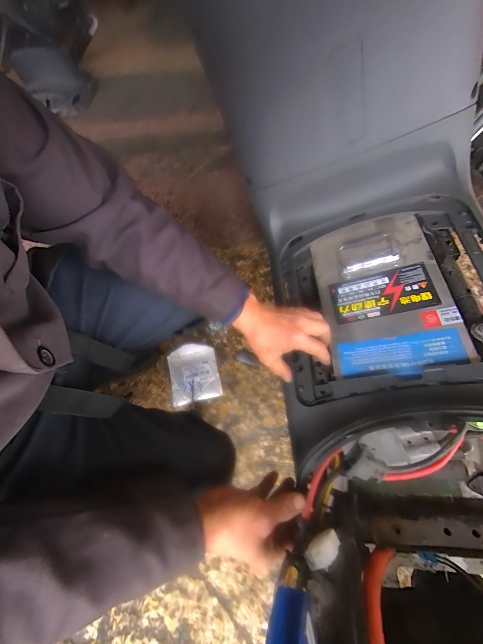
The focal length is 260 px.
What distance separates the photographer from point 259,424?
64.0 cm

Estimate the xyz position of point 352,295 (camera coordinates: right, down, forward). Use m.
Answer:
(0.190, -0.045, 0.436)

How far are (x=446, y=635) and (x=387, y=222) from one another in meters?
0.526

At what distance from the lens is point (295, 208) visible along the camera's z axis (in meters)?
0.505

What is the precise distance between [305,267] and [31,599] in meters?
0.520

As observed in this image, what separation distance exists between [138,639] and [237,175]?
1.370 meters

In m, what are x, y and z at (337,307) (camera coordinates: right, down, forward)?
(0.164, -0.024, 0.438)

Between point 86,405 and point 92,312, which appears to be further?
point 92,312

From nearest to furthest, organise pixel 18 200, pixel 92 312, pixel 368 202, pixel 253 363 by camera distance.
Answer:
pixel 18 200 < pixel 92 312 < pixel 368 202 < pixel 253 363

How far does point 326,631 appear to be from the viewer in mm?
212

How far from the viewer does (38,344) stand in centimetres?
23.6

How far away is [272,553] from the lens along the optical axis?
0.921 ft

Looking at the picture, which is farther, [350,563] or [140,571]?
[350,563]

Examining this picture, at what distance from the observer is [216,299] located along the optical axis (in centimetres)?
34.9

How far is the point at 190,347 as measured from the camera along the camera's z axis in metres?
0.701

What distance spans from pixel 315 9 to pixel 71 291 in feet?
1.538

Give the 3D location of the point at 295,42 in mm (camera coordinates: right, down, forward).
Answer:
(80, -411, 376)

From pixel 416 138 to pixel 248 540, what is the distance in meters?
0.604

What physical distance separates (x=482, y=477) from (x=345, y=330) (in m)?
0.231

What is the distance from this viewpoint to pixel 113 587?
8.42 inches

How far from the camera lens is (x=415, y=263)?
412 millimetres

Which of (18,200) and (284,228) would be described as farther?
(284,228)

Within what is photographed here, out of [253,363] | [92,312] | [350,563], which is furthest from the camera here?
[253,363]
